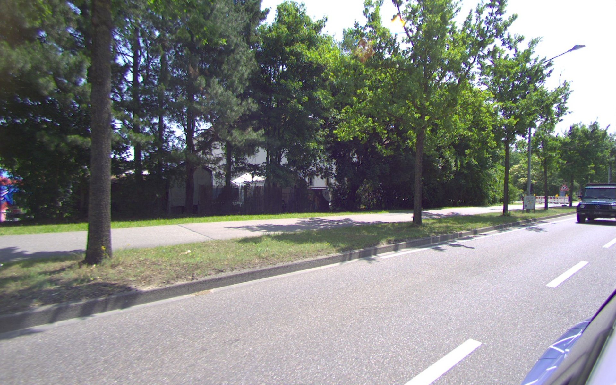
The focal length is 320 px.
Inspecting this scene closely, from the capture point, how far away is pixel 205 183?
22.2 m

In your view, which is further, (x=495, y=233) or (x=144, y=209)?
(x=144, y=209)

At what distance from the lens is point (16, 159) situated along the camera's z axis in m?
14.3

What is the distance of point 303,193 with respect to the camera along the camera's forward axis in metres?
23.6

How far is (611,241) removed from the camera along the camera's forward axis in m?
9.64

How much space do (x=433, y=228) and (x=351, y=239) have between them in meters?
3.97

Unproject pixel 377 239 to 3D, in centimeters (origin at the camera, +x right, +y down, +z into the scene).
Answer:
(188, 126, 820)

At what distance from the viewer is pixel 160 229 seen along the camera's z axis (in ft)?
29.9

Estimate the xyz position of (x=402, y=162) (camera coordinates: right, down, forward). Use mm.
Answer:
(6264, -1630, 20227)

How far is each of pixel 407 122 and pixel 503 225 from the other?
6.70 metres

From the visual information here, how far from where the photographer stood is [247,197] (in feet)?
68.7

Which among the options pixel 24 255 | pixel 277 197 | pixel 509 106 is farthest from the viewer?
pixel 277 197

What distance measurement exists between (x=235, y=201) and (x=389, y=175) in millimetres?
10241

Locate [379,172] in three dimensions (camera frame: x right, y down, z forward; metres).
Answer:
(5.22, -1.09, 22.09)

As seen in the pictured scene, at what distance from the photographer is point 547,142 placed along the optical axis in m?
24.5

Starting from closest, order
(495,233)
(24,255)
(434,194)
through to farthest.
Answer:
(24,255)
(495,233)
(434,194)

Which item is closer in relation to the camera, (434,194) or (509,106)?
(509,106)

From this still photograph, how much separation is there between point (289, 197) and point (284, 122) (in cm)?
671

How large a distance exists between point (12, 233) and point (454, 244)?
11.4 meters

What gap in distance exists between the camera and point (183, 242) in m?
7.68

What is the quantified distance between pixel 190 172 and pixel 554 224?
19.0 m

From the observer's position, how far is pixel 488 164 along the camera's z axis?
1113 inches

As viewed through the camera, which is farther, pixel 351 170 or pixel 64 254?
pixel 351 170
